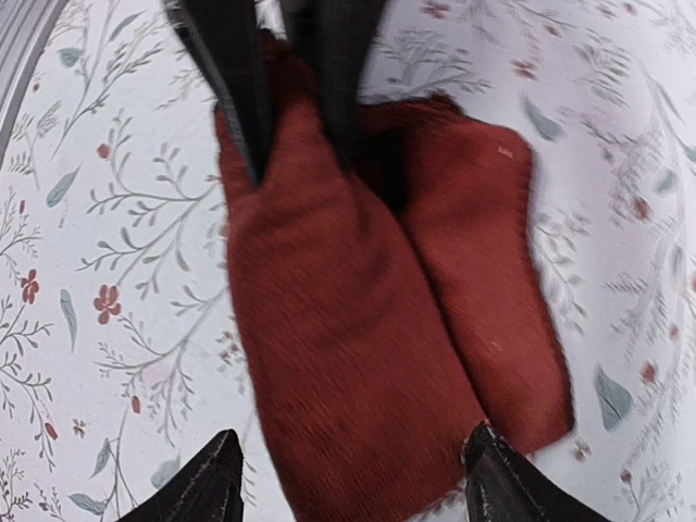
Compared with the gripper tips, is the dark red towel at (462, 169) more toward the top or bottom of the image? top
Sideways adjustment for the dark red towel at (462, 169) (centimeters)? 3.6 cm right
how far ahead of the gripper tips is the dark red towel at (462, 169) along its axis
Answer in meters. 0.056 m
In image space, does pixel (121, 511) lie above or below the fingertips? below
